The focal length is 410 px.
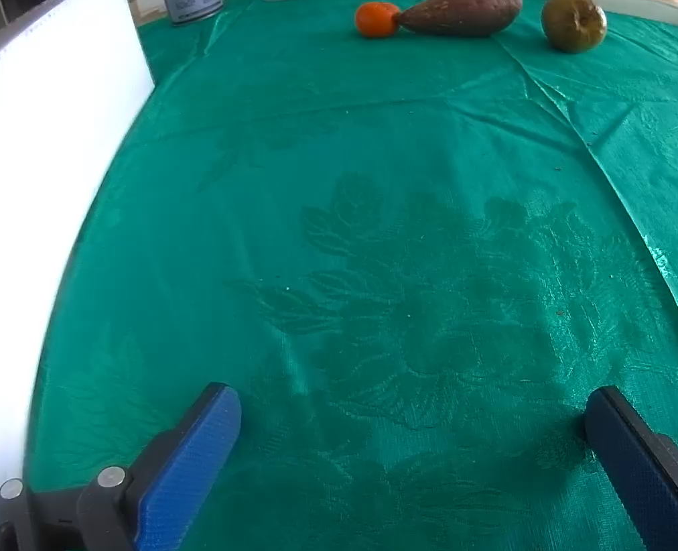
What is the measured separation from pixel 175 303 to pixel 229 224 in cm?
4.1

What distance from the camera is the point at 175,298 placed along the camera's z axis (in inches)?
5.88

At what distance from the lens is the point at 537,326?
0.12 metres

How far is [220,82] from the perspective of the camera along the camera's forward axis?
0.25m

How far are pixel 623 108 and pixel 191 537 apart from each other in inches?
11.36

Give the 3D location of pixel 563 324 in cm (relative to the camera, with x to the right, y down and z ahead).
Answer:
(7.2, 1.6, 12.0)

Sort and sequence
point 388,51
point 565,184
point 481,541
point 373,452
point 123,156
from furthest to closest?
1. point 388,51
2. point 123,156
3. point 565,184
4. point 373,452
5. point 481,541

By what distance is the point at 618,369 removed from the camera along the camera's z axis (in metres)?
0.11

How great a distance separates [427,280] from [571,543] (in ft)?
0.32

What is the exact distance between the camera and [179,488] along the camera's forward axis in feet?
0.27

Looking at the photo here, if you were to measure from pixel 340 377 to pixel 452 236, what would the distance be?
6.6cm

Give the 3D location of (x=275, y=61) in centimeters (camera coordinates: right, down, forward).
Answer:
(-4.9, -14.7, 25.9)

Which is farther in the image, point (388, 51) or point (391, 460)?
point (388, 51)

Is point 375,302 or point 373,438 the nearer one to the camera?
point 373,438

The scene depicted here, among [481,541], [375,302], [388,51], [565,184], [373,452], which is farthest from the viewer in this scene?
[388,51]

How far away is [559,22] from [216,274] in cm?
26.5

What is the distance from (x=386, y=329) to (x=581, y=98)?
0.19m

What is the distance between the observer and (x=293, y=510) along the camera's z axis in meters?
0.10

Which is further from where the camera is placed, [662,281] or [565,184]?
[565,184]

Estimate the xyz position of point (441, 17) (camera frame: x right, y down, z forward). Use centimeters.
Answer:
(6.3, -17.7, 23.8)

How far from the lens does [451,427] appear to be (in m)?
0.11

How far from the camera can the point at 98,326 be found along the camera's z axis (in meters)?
0.15

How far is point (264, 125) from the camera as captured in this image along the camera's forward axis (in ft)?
0.68
